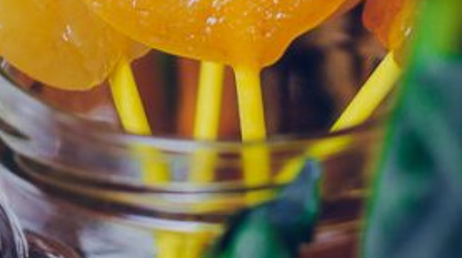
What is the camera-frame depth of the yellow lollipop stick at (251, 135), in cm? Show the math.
Opposite edges: (247, 67), (258, 187)
Physical span across the line of sight ≈ 2.2 cm
Span in the image = √((258 - 247)² + (187 - 67)²) = 121 px
Focal length ≈ 1640 px
Depth = focal length × physical span / span in the image = 1640 × 2.2 / 121 = 29.8 cm
